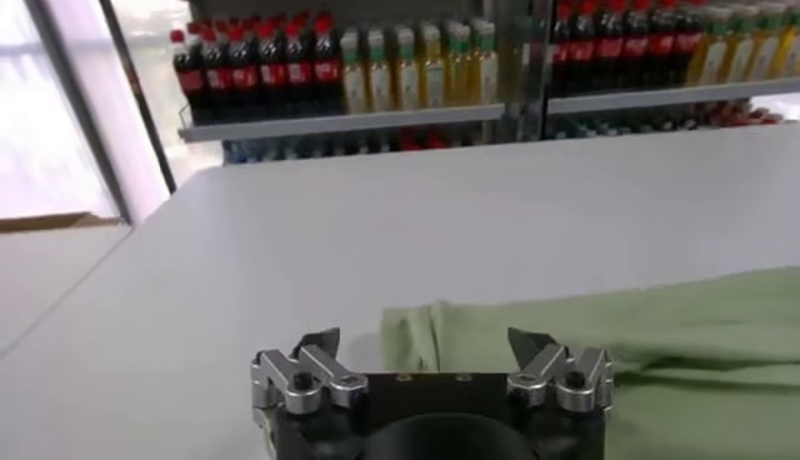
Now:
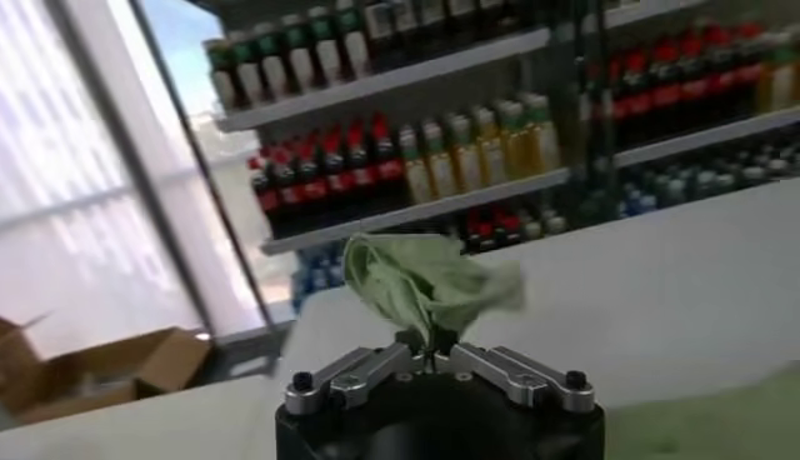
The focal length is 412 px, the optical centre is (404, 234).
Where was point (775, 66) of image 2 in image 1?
[712, 41]
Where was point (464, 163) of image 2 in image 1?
[403, 78]
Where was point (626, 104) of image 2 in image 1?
[571, 49]
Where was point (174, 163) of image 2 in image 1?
[92, 28]
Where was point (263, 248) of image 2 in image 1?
[181, 132]
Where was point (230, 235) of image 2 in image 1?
[143, 113]
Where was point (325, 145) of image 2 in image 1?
[262, 33]
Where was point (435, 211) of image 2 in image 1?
[369, 125]
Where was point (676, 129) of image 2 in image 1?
[613, 85]
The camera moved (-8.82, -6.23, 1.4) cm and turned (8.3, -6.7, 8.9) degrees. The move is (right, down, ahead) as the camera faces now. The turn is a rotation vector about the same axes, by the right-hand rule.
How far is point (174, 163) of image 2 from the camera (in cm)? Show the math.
Match in image 1: (92, 28)
Lens distortion: small
Without the rotation = (92, 28) rotated by (-8.3, 6.7, -8.9) degrees = (155, 150)
Parallax in x = 155 - 174 = -19 px
Pixels from centre = 155 - 404 = -249 px
Depth = (focal length · move right - pixels from centre · move ahead) / parallax = (412 · (-8.82) - (-249) · 1.4) / (-19) = (-3633.84 - (-348.6)) / (-19) = -3285.24 / (-19) = 172.9 cm
